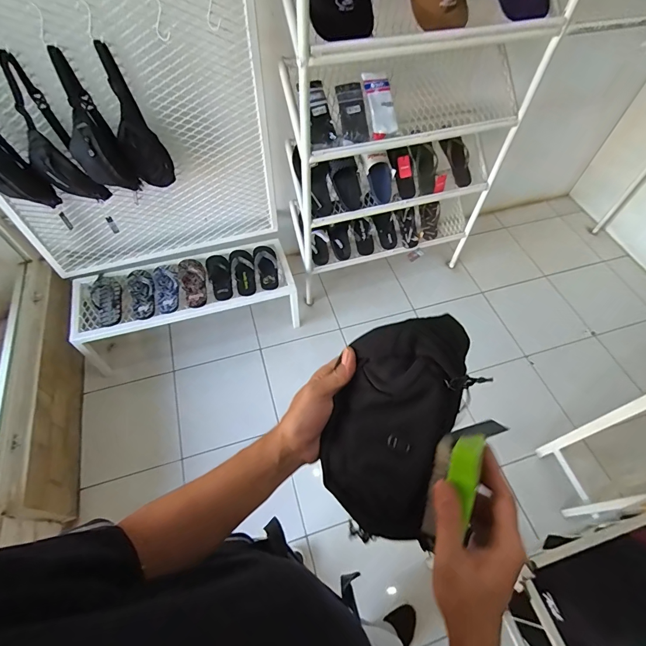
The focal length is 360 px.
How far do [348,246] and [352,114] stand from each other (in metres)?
0.58

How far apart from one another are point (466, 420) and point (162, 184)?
61.67 inches

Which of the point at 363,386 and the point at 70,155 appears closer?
the point at 363,386

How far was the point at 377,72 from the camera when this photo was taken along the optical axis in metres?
1.23

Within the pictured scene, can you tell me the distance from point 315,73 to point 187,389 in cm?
132.5

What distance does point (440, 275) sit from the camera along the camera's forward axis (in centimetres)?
201.3

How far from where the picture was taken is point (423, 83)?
131.3 centimetres

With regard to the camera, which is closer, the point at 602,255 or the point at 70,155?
the point at 70,155

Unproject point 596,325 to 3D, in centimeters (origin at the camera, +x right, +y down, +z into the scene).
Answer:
(144.0, 1.1, 190.6)

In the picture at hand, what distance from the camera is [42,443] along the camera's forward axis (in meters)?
1.28

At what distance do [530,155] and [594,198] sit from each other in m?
0.48

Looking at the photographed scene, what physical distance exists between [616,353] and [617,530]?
152.3cm

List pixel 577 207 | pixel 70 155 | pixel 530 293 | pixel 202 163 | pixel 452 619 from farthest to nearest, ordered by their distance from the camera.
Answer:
pixel 577 207, pixel 530 293, pixel 202 163, pixel 70 155, pixel 452 619

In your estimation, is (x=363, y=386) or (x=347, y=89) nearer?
(x=363, y=386)

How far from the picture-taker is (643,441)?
4.530 feet

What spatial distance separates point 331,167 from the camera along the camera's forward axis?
1382mm

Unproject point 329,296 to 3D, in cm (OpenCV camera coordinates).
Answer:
(3.6, -14.1, 192.7)

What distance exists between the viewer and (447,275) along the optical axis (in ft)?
6.62

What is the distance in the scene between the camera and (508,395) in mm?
1573

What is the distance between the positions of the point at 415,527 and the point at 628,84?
2.38 m

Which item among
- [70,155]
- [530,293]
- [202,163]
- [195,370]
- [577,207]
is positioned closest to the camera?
[70,155]

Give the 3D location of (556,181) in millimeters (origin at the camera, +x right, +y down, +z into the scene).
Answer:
(1385, -840, 2149)

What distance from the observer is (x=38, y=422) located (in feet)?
4.19
